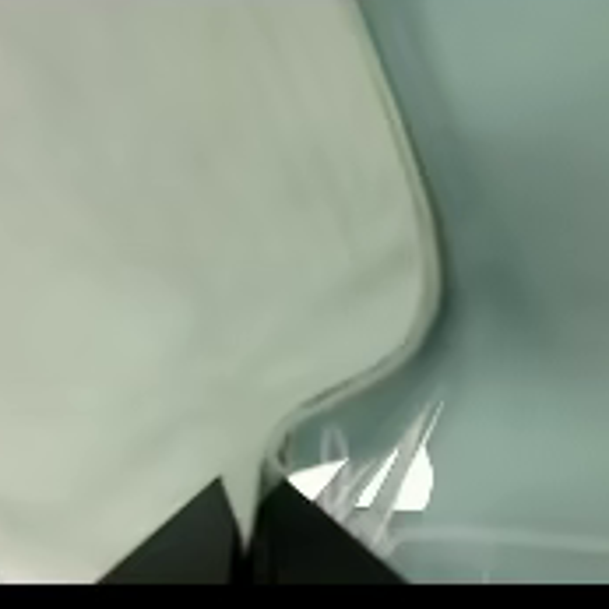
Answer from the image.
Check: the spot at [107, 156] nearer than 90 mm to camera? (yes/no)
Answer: No
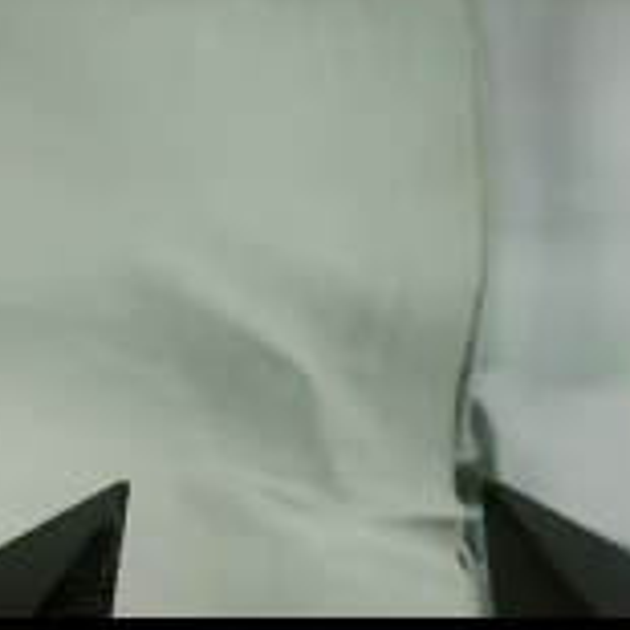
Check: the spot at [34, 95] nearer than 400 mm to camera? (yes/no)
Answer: Yes
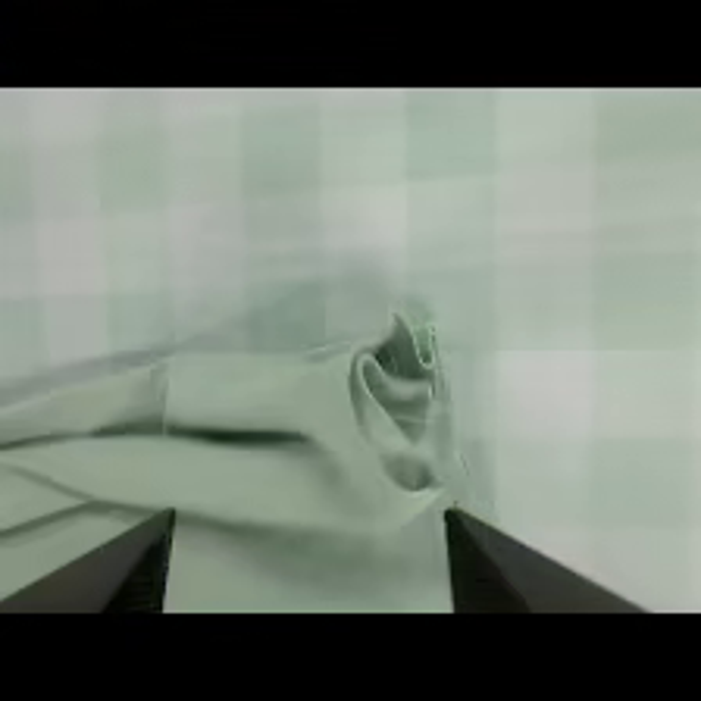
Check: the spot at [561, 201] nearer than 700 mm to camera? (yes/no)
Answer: Yes
